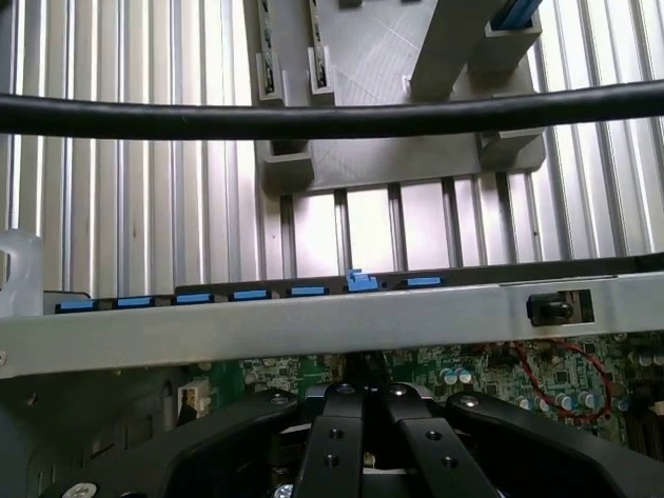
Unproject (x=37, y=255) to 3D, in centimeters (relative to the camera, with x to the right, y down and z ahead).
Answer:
(-11.6, 0.2, 16.1)

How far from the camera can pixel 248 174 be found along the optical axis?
305 mm

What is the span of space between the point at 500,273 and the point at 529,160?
0.297 feet

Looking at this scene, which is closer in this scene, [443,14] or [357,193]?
[443,14]

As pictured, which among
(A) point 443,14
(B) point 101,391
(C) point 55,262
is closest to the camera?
(B) point 101,391

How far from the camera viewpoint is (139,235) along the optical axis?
296mm

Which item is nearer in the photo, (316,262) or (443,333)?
(443,333)

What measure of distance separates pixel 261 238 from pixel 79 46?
20.8 cm

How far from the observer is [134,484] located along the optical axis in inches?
2.86

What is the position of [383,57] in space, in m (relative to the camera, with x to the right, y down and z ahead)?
(0.038, -0.144, 0.311)

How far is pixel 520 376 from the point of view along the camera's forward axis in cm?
26.5

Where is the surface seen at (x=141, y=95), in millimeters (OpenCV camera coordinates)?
(-144, -116, 311)

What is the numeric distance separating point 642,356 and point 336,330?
0.247 meters

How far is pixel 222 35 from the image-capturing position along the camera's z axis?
0.319m

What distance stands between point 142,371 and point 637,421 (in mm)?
298

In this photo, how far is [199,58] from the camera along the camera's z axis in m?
0.316

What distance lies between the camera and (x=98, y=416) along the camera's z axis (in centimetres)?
17.7

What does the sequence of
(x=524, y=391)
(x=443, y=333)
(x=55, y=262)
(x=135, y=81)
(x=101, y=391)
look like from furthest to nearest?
(x=135, y=81), (x=55, y=262), (x=524, y=391), (x=101, y=391), (x=443, y=333)

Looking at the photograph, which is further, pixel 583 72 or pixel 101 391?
pixel 583 72

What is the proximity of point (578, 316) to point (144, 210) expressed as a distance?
0.913 feet

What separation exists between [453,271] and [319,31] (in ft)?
0.669

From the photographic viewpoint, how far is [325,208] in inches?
11.85

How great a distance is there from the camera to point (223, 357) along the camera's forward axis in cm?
11.9
